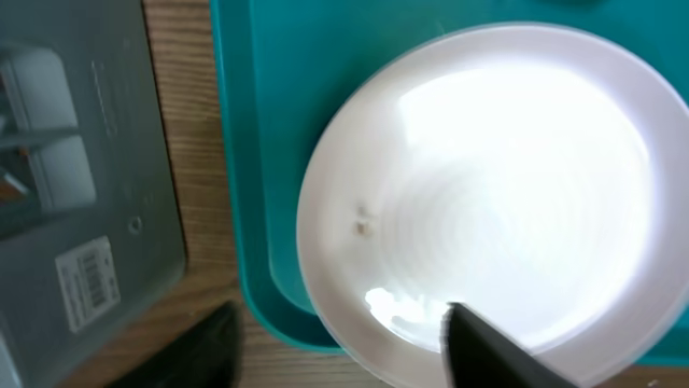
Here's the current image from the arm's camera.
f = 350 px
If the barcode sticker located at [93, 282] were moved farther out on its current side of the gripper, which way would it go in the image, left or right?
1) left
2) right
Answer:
1
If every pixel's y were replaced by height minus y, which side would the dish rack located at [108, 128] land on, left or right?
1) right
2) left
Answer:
2
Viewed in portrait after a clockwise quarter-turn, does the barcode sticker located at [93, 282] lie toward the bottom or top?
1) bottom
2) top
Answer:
2
